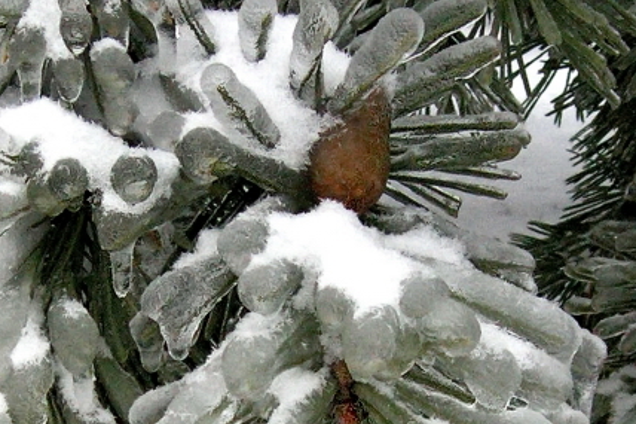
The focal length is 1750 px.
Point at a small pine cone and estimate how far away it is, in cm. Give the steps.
Pixel: (352, 156)
Endpoints: (335, 200), (381, 90)
Size in pixels = sqrt((381 - 335)**2 + (200 - 90)**2) = 119 px
Actual size ~ 5.5 cm
Distance = focal length * actual size / size in pixels = 1750 * 5.5 / 119 = 80.9 cm
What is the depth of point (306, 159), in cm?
80.1
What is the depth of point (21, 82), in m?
0.84
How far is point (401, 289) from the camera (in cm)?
75.9
